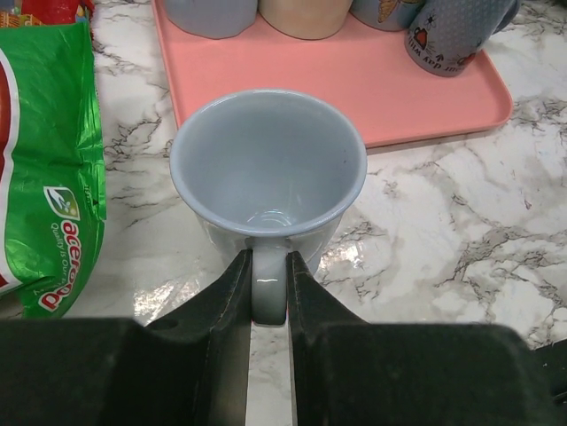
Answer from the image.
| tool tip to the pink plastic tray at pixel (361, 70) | 0.24 metres |
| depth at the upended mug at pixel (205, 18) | 0.28 metres |
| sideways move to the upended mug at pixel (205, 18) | Left 0.06 metres |
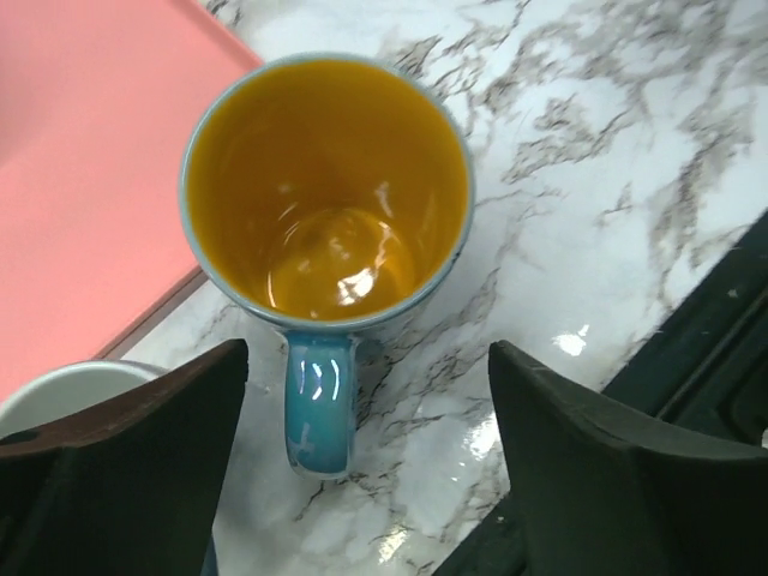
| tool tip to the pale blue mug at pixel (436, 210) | 0.05 metres |
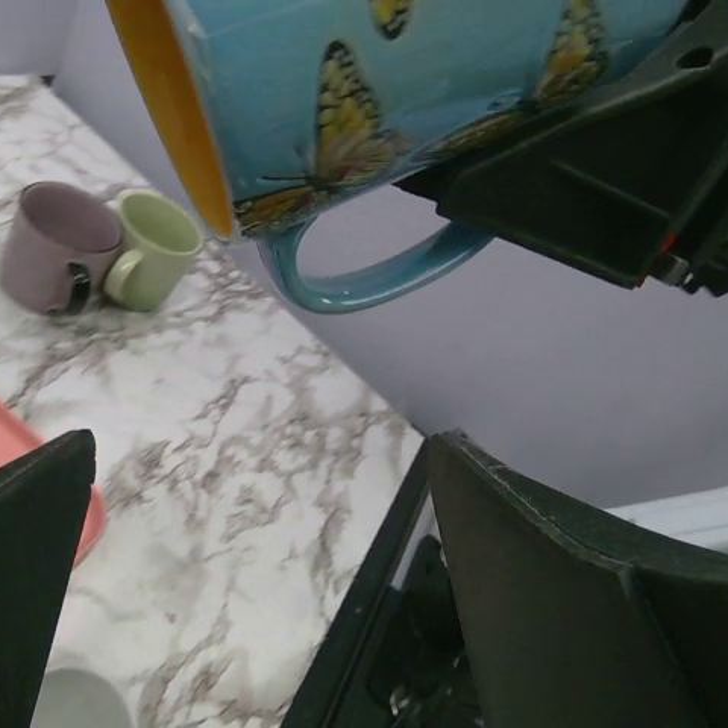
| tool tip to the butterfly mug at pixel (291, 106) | 0.08 metres |
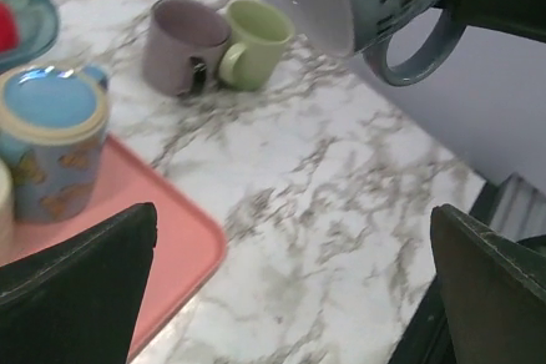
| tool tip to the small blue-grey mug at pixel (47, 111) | 0.29 metres |
